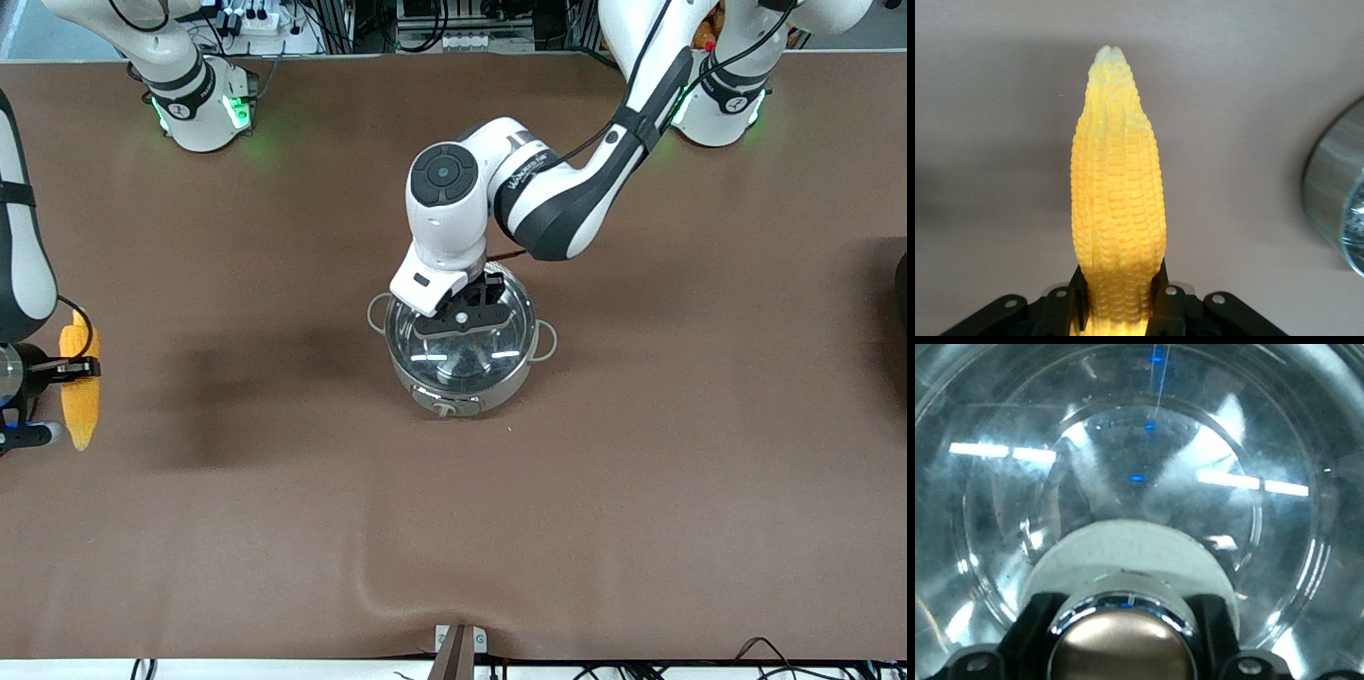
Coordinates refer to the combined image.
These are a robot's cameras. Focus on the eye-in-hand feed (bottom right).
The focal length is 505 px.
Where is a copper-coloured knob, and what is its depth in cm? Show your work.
Position in the image: (1119, 671)
Opposite edges: (1049, 676), (1194, 676)
Span in the image = 1194 - 1049 = 145 px
Physical span ≈ 3.8 cm
Distance from the camera = focal length * physical span / span in the image = 505 * 3.8 / 145 = 13.2 cm
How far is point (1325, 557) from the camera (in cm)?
20.0
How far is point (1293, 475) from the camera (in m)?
0.198
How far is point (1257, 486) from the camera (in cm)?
20.0
